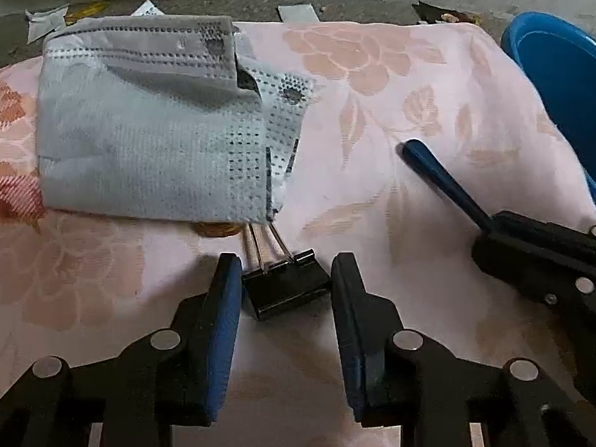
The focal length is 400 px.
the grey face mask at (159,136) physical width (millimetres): 58
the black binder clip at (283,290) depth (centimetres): 11
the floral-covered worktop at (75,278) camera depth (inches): 4
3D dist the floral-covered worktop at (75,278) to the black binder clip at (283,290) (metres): 0.07
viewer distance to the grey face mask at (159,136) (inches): 4
